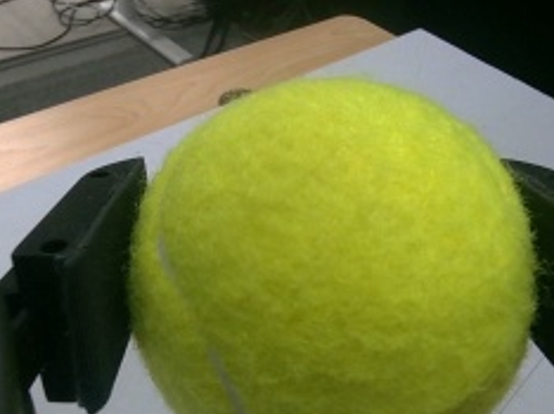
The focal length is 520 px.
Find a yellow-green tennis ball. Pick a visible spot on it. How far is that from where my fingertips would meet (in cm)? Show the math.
Where the fingertips would meet: at (308, 216), depth ≈ 10.8 cm
Yellow-green tennis ball: at (332, 268), depth ≈ 7.2 cm
Ahead = object depth − fingertip depth = 7.2 − 10.8 = -3.6 cm
Right of the fingertips ≈ 0.2 cm
Down from the fingertips ≈ 0.9 cm
Distance = √(ahead² + right² + down²) = √((-3.6)² + 0.2² + 0.9²) = 3.7 cm
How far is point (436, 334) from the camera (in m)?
0.073
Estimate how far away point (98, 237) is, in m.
0.083
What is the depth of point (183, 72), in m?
0.499
